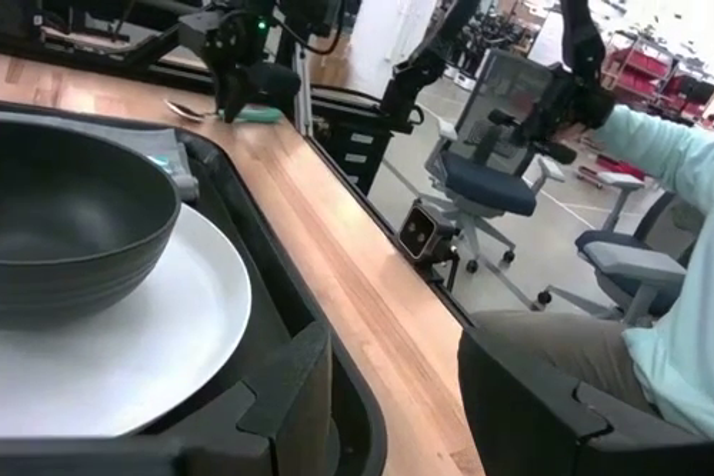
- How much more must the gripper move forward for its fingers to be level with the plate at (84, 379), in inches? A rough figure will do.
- 5 inches.
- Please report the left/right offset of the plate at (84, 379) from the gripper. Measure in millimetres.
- 157 millimetres to the left.
